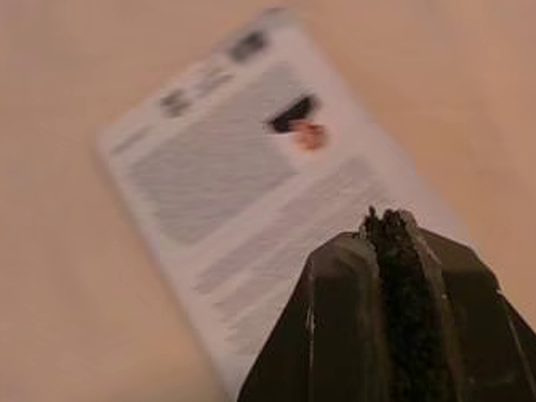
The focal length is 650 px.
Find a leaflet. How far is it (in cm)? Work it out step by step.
Position in the image: (268, 184)
Edges: (161, 263), (373, 122)
Span in the image = √((373 - 161)² + (263 - 122)²) = 255 px
Actual span ≈ 12.4 cm
Depth = focal length × actual span / span in the image = 650 × 12.4 / 255 = 31.6 cm
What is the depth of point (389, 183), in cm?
30.7
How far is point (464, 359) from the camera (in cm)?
6.6
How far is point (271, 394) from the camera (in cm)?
6.7
